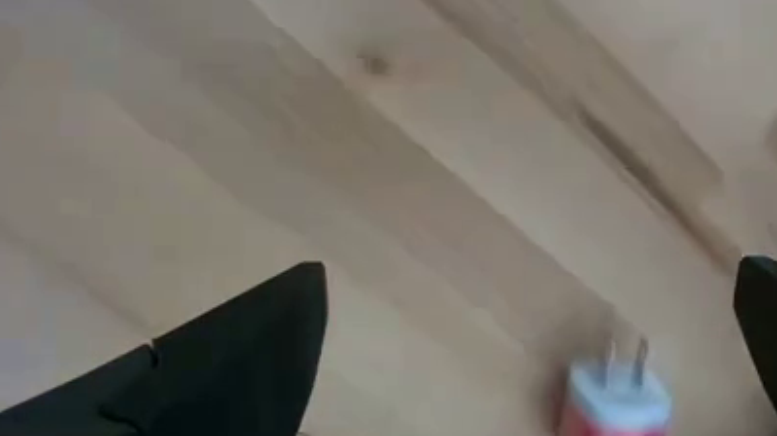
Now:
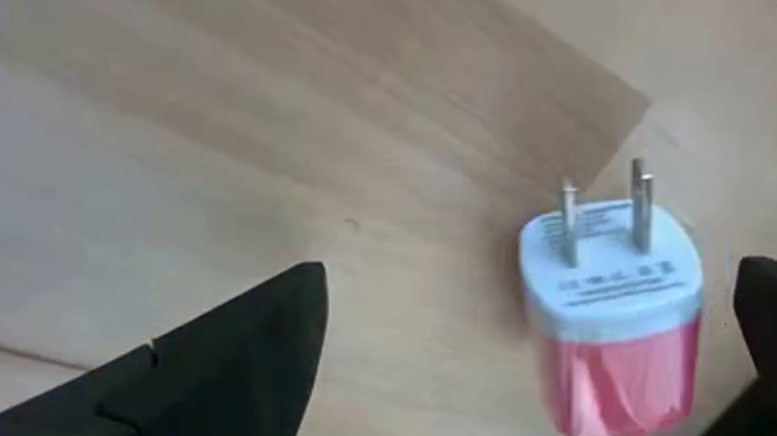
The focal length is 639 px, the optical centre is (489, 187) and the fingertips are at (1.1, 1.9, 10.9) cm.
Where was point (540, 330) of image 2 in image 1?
[574, 419]
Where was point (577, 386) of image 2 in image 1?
out of view
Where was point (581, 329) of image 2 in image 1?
[604, 417]
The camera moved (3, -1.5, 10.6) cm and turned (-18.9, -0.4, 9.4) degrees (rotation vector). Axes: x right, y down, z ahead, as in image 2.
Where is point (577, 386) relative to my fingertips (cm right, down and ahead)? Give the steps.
Same point in image 1: out of view, so can't triangulate
Estimated depth ≈ 11.1 cm
Right of the camera = (x - centre x) * depth / focal length = (577 - 489) * 11.1 / 639 = 1.5 cm
Down from the camera = (y - centre y) * depth / focal length = (386 - 187) * 11.1 / 639 = 3.5 cm
From the fingertips = (right, down, depth) - fingertips = (1.5, 3.5, 11.1) - (1.1, 1.9, 10.9) = (0.4, 1.6, 0.2) cm
Between the fingers? maybe
